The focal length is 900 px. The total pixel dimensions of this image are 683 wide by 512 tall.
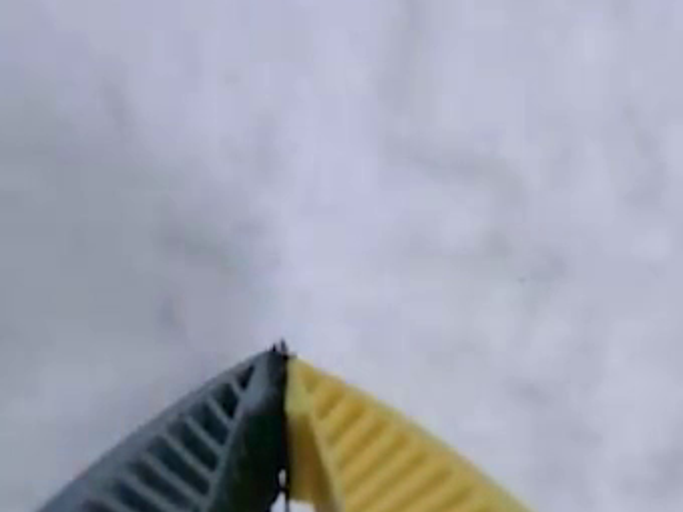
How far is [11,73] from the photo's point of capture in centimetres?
12.3

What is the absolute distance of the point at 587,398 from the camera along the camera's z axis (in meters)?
0.134

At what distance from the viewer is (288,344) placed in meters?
0.134

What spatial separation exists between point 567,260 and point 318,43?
0.046 m

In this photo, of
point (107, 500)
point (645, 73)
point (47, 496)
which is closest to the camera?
point (107, 500)

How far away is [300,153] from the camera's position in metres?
0.125

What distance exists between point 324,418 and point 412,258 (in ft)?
0.092

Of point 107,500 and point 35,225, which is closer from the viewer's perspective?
point 107,500

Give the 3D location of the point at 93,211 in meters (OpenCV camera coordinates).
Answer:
(-0.035, -0.006, 0.129)

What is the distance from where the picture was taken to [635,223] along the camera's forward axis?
0.412 feet

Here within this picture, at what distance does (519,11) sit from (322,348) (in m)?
0.055

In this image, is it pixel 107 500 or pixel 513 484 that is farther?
pixel 513 484

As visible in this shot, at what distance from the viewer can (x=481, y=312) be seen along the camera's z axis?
0.131 m

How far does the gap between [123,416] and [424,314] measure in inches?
1.89

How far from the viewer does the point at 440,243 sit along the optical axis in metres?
0.128

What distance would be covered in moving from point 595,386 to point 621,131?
3.8 centimetres

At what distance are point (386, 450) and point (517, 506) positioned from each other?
1.7cm

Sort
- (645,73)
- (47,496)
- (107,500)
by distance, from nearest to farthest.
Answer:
(107,500), (645,73), (47,496)

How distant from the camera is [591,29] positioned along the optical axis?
11.8cm

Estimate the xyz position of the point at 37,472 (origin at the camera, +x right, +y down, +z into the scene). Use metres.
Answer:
(-0.047, 0.033, 0.141)

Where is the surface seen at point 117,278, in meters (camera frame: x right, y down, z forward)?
(-0.032, 0.003, 0.131)

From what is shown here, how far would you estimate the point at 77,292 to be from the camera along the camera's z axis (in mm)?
132
